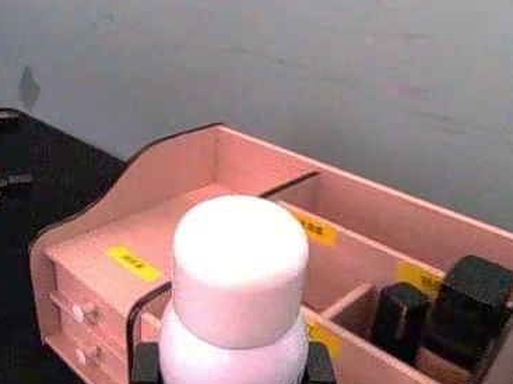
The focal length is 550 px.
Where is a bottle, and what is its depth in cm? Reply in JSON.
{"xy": [234, 333], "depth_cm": 12.9}
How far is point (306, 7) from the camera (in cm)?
48.4
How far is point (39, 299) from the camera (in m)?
0.402
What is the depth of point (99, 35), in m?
0.709
